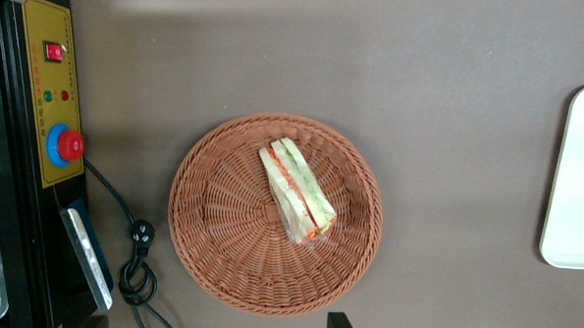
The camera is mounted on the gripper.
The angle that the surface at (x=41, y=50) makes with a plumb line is 2 deg.
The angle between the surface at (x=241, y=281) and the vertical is 40 deg.
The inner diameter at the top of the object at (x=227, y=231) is 271 millimeters.
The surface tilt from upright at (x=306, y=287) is 37 deg.
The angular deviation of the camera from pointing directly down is 10 deg.
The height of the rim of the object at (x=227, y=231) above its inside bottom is 48 millimeters.
